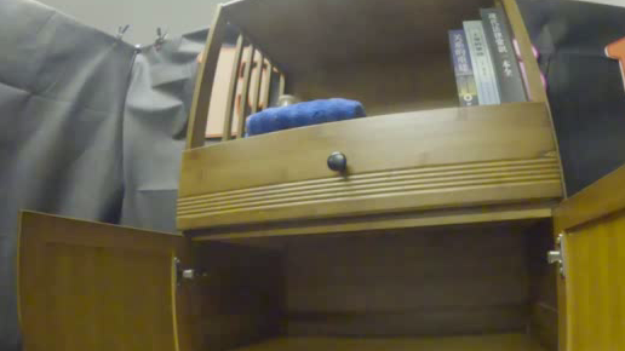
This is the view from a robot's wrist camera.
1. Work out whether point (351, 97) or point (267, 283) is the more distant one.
Point (351, 97).
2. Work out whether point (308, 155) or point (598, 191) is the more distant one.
Point (308, 155).
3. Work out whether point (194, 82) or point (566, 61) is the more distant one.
Point (194, 82).
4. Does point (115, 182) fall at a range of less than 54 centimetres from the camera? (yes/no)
No.
